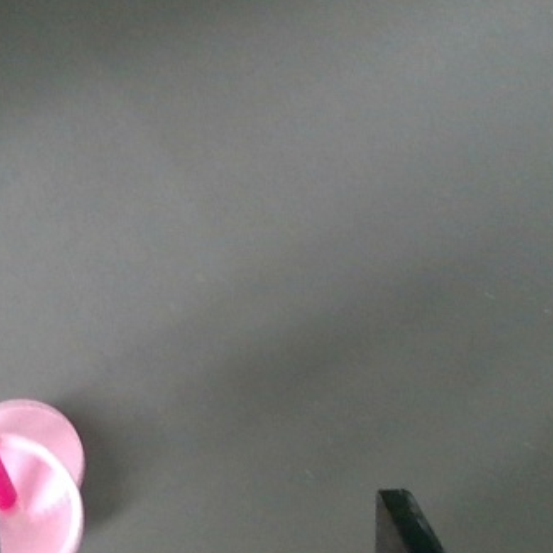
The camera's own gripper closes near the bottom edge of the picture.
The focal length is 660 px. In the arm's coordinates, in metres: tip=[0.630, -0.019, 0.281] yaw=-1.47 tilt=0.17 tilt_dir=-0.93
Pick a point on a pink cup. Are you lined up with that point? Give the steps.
Pink cup: pixel (41, 525)
Where the gripper would land: (153, 378)
Offset right in the image ≈ -0.073 m
Offset up in the image ≈ -0.086 m
Image right, in the arm's axes = (cos(yaw), sin(yaw)) = (cos(-1.47), sin(-1.47)) = (0.101, -0.995)
Image up, in the arm's axes = (-sin(yaw), cos(yaw)) = (0.995, 0.101)
Move = offset right · image right + offset up · image up = -0.073 · (0.101, -0.995) + (-0.086) · (0.995, 0.101) = (-0.093, 0.064) m
Goal = tip + move = (0.630, -0.019) + (-0.093, 0.064) = (0.537, 0.045) m
Length of the move = √((-0.093)² + 0.064²) = 0.113 m
Lined up (within 0.02 m)? 0.113 ≥ 0.02, so no
